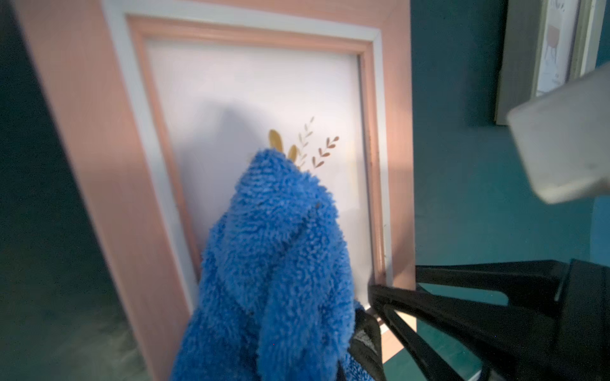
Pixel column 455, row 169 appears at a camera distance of 17.5 centimeters.
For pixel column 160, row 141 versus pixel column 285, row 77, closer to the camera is pixel column 160, row 141.
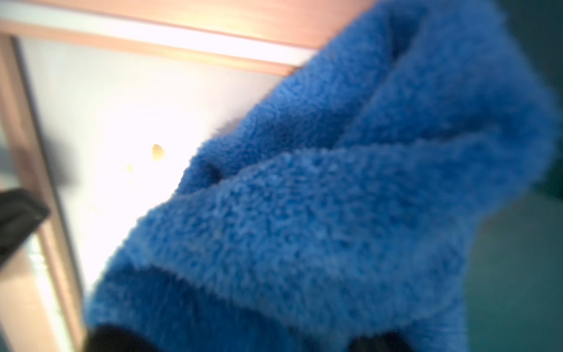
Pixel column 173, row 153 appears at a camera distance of 9.5 centimeters.
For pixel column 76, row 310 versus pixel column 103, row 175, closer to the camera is pixel column 103, row 175.
